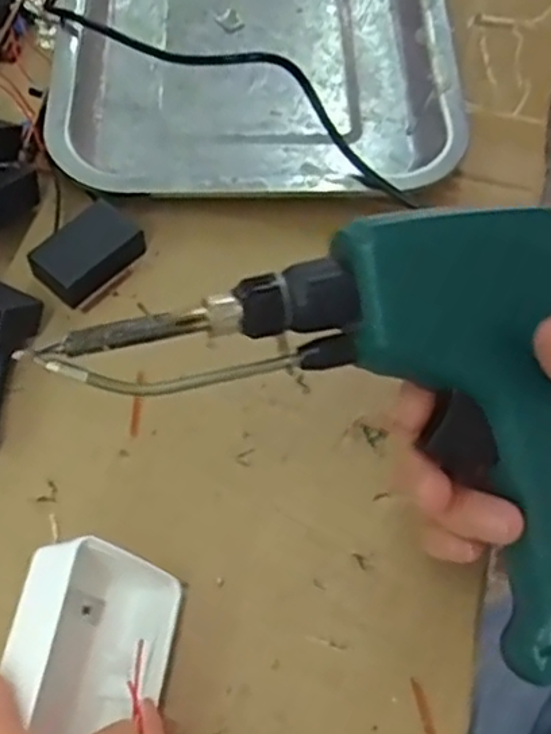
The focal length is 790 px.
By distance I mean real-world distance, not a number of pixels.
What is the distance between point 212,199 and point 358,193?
70 millimetres

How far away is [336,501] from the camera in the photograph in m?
0.327

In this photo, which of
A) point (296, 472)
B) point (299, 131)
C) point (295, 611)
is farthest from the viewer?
point (299, 131)

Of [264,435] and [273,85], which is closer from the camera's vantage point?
[264,435]

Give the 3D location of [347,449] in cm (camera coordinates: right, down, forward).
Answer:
(3.0, 3.6, 33.8)

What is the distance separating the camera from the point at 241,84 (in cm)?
44.7

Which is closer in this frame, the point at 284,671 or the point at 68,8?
the point at 284,671

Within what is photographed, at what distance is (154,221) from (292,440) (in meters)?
0.132

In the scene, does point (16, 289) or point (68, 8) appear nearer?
point (16, 289)

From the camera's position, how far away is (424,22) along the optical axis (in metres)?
0.458

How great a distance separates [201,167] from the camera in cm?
41.4

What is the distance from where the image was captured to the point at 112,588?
0.291 metres

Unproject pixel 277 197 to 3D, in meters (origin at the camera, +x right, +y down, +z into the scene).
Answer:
(0.000, -0.081, 0.388)

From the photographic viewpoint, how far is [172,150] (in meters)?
0.421

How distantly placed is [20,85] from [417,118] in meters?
0.217

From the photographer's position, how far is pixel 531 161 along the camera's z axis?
0.427m

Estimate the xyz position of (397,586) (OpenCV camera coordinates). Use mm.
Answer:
(47, 86, 308)

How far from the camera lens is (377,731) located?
282 millimetres

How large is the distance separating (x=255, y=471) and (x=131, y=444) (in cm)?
5.4

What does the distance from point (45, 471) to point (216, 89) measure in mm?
238

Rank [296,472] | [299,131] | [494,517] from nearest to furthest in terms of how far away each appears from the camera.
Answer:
[494,517], [296,472], [299,131]

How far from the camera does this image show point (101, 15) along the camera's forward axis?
1.520ft

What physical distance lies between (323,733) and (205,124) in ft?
1.012
